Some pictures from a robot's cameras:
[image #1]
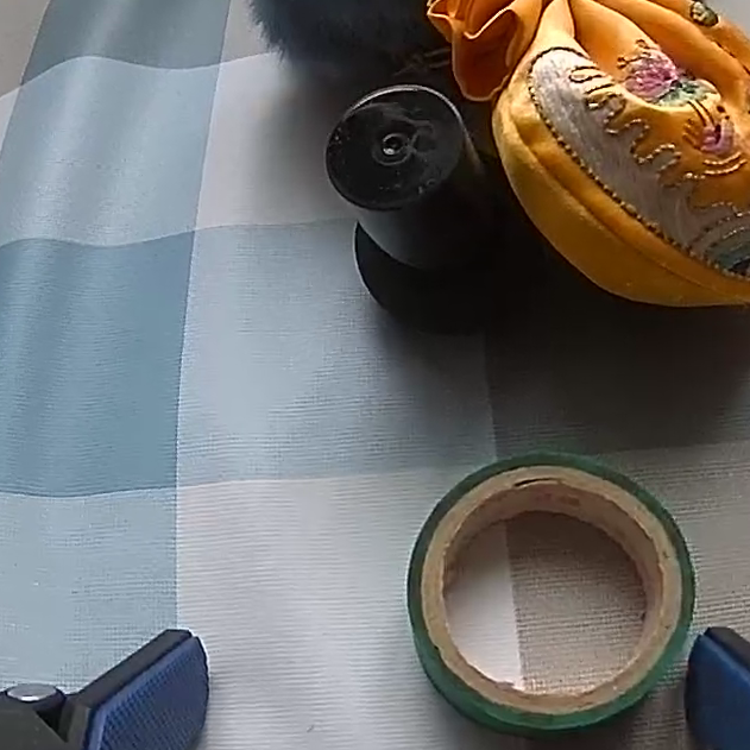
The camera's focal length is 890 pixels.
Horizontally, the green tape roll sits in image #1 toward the right.
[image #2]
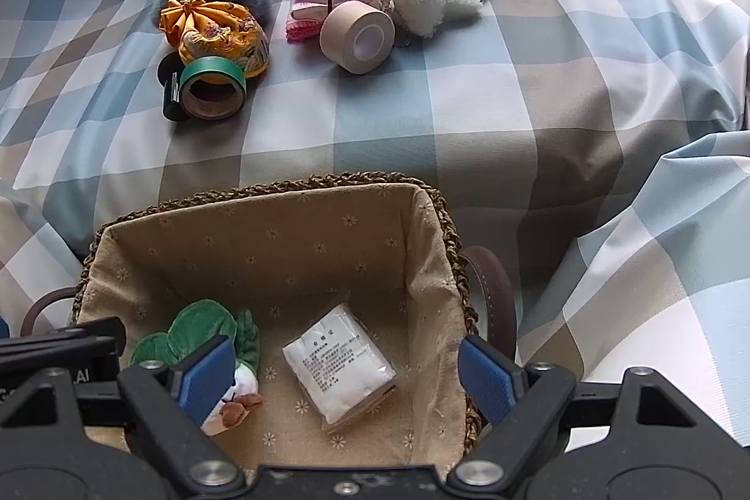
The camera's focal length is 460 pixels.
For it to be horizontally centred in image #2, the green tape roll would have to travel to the right.
